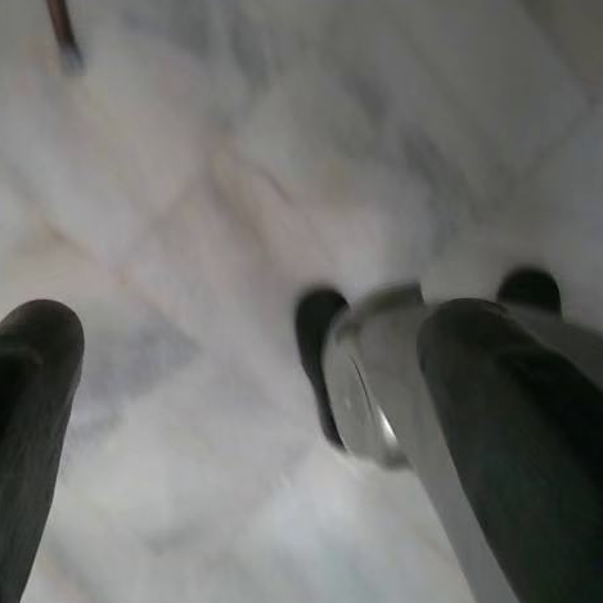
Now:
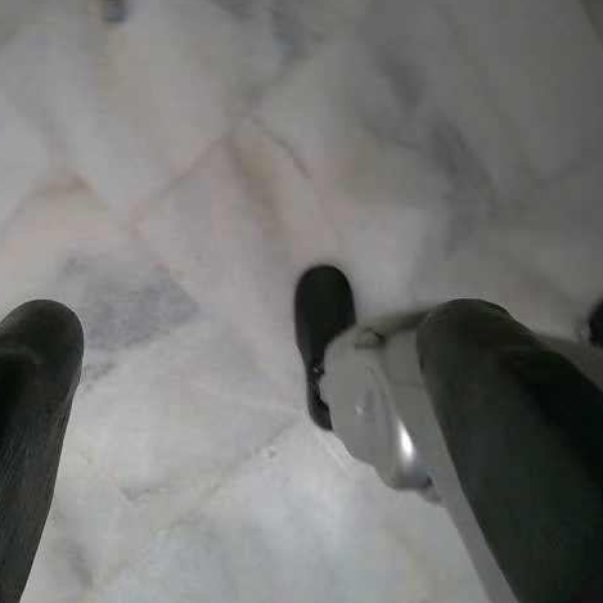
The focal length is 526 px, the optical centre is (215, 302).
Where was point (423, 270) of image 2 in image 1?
[415, 278]
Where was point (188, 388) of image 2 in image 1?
[199, 429]
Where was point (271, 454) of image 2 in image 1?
[293, 483]
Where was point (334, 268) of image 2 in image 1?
[329, 287]
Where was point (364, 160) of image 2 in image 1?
[342, 178]
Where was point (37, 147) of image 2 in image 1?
[11, 206]
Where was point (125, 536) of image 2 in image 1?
[155, 591]
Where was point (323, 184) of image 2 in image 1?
[306, 207]
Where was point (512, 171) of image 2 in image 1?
[485, 171]
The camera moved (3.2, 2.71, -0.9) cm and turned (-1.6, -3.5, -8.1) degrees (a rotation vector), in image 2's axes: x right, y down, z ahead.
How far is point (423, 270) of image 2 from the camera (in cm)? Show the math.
In image 1: (415, 278)
Lens distortion: small
Without the rotation = (415, 278) rotated by (1.6, 3.5, 8.1) degrees = (455, 294)
Disparity in x = 455 - 423 = 32 px
Pixels from centre = 455 - 215 = 240 px
Depth = (focal length * move right - pixels from centre * move ahead) / disparity = (526 * 3.2 - 240 * (-0.9)) / 32 = (1683.2 - (-216)) / 32 = 1899.2 / 32 = 59.4 cm
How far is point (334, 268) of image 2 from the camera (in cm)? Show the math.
In image 1: (329, 287)
Lens distortion: small
Without the rotation = (329, 287) rotated by (1.6, 3.5, 8.1) degrees = (365, 291)
Disparity in x = 365 - 334 = 31 px
Pixels from centre = 365 - 215 = 150 px
Depth = (focal length * move right - pixels from centre * move ahead) / disparity = (526 * 3.2 - 150 * (-0.9)) / 31 = (1683.2 - (-135)) / 31 = 1818.2 / 31 = 58.7 cm
